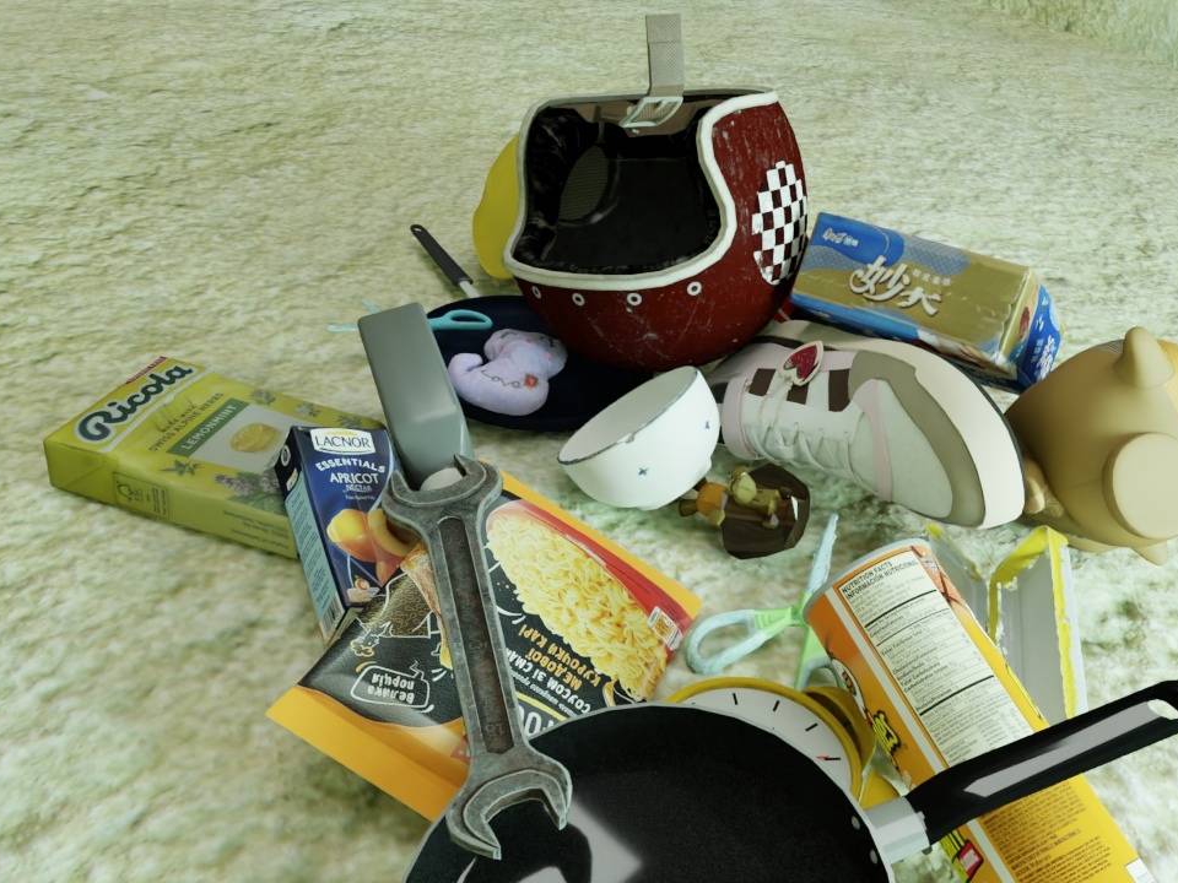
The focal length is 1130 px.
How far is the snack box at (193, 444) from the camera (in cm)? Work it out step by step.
Endpoints: (44, 451), (381, 425)
Real span ≈ 21.8 cm
Apparent span = √((381 − 44)² + (451 − 425)²) = 338 px
Distance = focal length × real span ÷ apparent span = 1130 × 21.8 ÷ 338 = 72.9 cm
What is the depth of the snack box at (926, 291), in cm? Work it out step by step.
Endpoints: (804, 257), (1060, 343)
Real span ≈ 20.2 cm
Apparent span = √((1060 − 804)² + (343 − 257)²) = 270 px
Distance = focal length × real span ÷ apparent span = 1130 × 20.2 ÷ 270 = 84.5 cm
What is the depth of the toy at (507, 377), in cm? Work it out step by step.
Endpoints: (447, 366), (564, 366)
Real span ≈ 8.7 cm
Apparent span = 564 − 447 = 117 px
Distance = focal length × real span ÷ apparent span = 1130 × 8.7 ÷ 117 = 84.0 cm
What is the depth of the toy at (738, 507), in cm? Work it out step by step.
Endpoints: (678, 508), (810, 508)
Real span ≈ 8.8 cm
Apparent span = 810 − 678 = 132 px
Distance = focal length × real span ÷ apparent span = 1130 × 8.8 ÷ 132 = 75.3 cm
